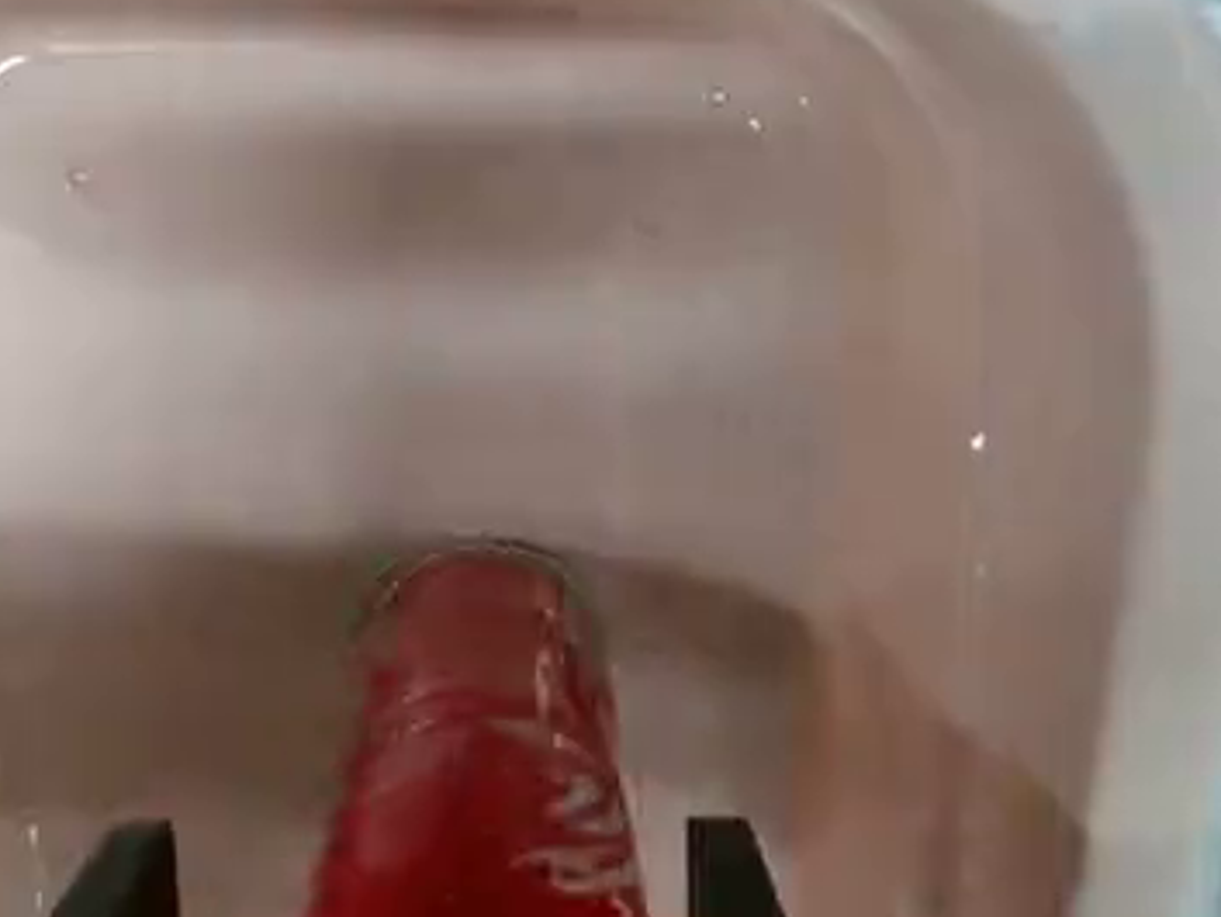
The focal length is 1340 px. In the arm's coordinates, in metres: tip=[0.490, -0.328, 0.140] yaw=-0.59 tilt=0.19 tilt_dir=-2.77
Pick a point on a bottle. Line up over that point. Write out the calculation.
Bottle: at (468, 904)
Spot straight below the gripper: (439, 862)
Gap right in the picture ≈ 0.009 m
Gap up in the picture ≈ 0.018 m, ignoring height (the point only appears below the landing spot because of the viewpoint)
Picture right, in the arm's axes = (cos(yaw), sin(yaw)) = (cos(-0.59), sin(-0.59)) = (0.831, -0.556)
Picture up, in the arm's axes = (-sin(yaw), cos(yaw)) = (0.556, 0.831)
Move = gap right × picture right + gap up × picture up = 0.009 × (0.831, -0.556) + 0.018 × (0.556, 0.831) = (0.017, 0.010) m
Goal = tip + move = (0.490, -0.328) + (0.017, 0.010) = (0.507, -0.318) m
Distance to move = √(0.017² + 0.010²) = 0.01972 m
Lined up to begin with (within 0.02 m)? 0.01972 < 0.02, so yes
